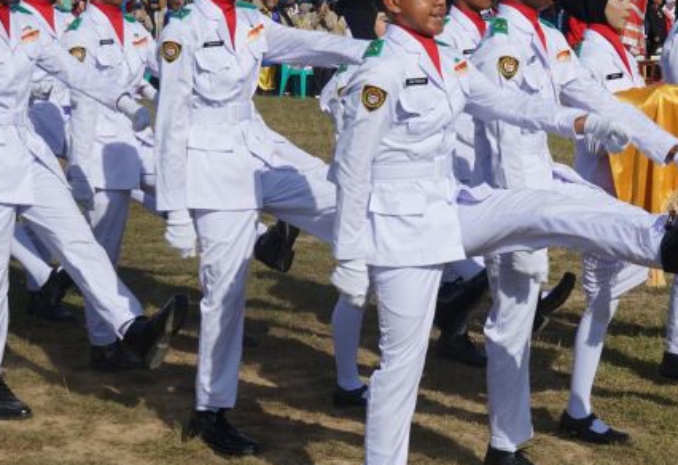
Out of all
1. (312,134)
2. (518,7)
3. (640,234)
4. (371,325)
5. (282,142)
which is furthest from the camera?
(312,134)

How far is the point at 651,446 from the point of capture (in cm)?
642

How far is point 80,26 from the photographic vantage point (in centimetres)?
888

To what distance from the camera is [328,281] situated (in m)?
10.4

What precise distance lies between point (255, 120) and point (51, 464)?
75.2 inches

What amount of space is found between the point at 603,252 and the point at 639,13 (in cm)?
302

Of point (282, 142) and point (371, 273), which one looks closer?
point (371, 273)

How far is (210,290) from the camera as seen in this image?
633cm

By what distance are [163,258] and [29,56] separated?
14.1 ft

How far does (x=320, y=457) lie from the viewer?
6324mm

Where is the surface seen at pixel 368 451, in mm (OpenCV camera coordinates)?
(114, 845, 5311)

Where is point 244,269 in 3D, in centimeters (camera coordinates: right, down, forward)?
(-44, 17, 639)

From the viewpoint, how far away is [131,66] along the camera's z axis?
894 centimetres

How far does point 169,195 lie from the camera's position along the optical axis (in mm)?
6318

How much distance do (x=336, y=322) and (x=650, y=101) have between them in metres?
2.01

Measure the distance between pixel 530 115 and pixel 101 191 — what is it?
402cm

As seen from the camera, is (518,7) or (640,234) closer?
(640,234)

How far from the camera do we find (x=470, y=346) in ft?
26.7

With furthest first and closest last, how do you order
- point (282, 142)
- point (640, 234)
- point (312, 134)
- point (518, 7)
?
point (312, 134), point (282, 142), point (518, 7), point (640, 234)

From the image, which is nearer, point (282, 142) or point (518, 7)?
point (518, 7)

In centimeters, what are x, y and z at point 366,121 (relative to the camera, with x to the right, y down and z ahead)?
(10, -41, 508)

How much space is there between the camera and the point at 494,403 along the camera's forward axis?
586 centimetres

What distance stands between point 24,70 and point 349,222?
2500 mm
